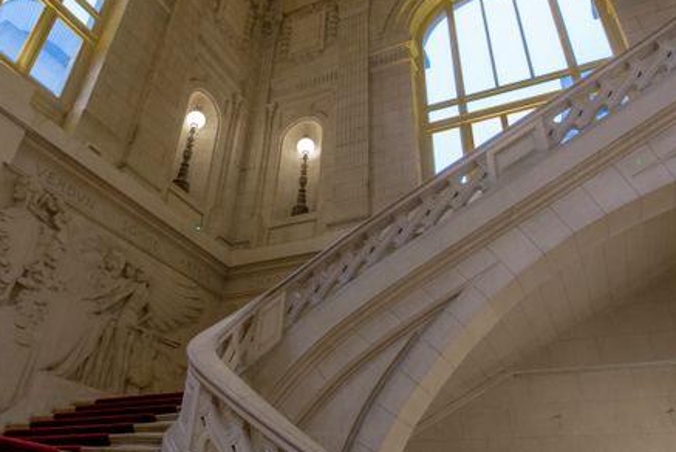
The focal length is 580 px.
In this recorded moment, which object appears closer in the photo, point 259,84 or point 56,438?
point 56,438

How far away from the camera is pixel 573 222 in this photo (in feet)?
14.7

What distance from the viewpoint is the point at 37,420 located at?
5682mm

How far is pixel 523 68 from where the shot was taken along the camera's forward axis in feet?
29.7

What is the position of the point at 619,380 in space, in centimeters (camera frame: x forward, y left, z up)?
(620, -288, -152)

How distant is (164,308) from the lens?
7691 millimetres

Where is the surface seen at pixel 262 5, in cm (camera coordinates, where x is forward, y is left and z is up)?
(1151, 159, 466)

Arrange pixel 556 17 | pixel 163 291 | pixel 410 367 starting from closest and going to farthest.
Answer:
pixel 410 367 → pixel 163 291 → pixel 556 17

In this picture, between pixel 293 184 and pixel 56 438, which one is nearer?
pixel 56 438

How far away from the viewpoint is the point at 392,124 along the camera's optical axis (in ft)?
30.7

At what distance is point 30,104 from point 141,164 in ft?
5.59

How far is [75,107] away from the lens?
7.32 meters

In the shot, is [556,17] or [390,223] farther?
[556,17]

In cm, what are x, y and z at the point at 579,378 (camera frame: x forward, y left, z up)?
(633, -252, -154)

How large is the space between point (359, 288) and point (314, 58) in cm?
697

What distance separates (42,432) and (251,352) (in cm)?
190

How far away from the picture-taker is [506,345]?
546 cm

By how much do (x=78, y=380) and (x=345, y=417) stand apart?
343 centimetres

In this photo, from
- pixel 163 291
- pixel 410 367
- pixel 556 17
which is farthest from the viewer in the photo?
pixel 556 17

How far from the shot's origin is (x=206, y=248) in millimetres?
8470

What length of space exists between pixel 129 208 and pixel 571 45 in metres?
7.04

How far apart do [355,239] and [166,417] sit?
7.05 feet

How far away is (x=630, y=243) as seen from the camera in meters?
5.19
